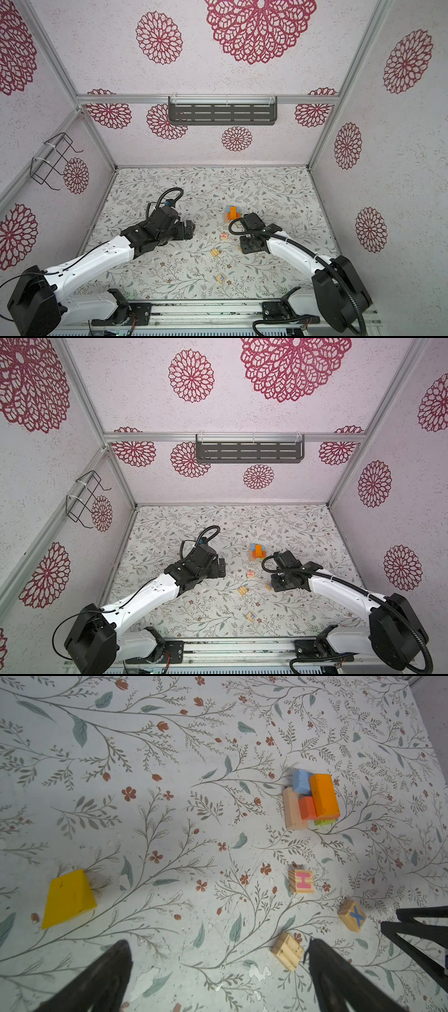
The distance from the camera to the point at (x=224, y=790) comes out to 27.0 cm.
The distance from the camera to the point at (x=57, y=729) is 21.8 cm.
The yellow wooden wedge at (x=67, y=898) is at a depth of 16.6 cm.
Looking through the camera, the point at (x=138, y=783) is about 23.4 cm away.
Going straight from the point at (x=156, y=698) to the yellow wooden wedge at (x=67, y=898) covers 26.5 cm.
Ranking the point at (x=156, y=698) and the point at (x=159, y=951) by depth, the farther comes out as the point at (x=156, y=698).
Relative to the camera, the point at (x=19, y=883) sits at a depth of 17.9 cm.
